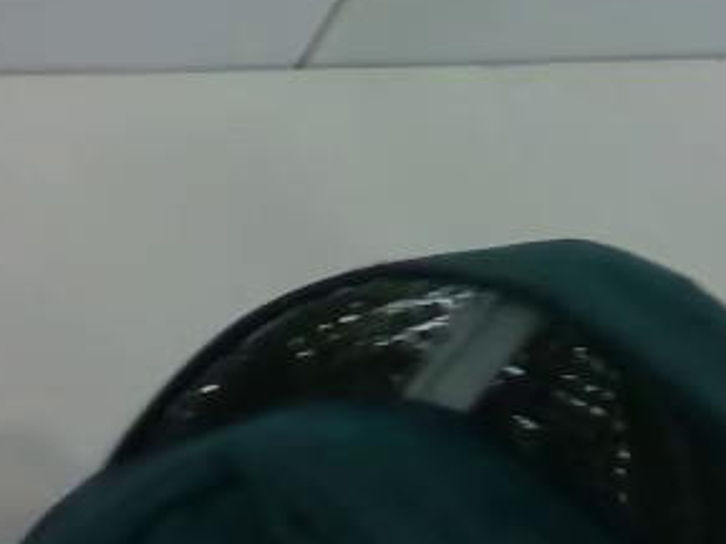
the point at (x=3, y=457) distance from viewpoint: 0.378 metres
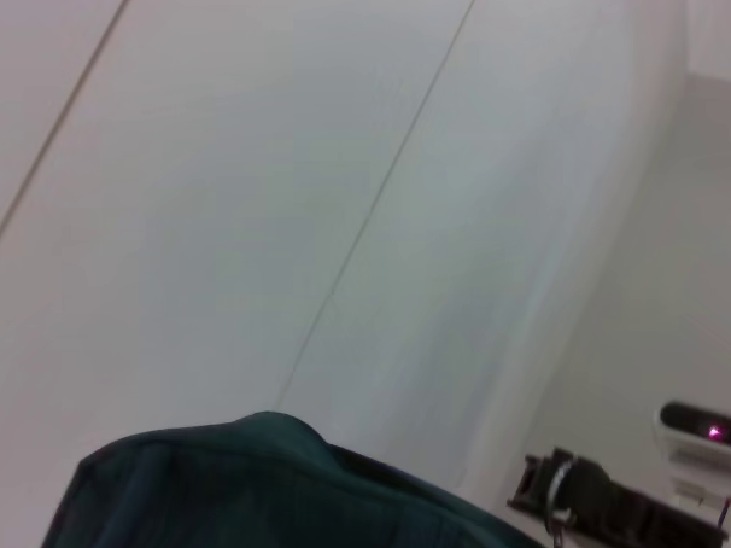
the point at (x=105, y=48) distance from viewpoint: 0.443 metres
